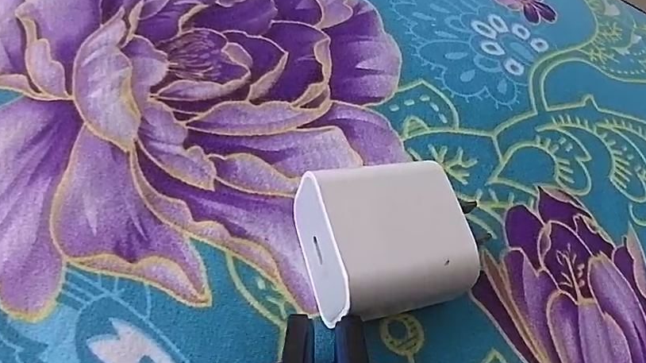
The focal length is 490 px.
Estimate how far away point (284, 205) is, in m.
0.15
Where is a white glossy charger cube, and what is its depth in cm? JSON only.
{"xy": [386, 248], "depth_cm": 12.5}
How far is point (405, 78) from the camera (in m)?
0.20
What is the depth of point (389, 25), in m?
0.22
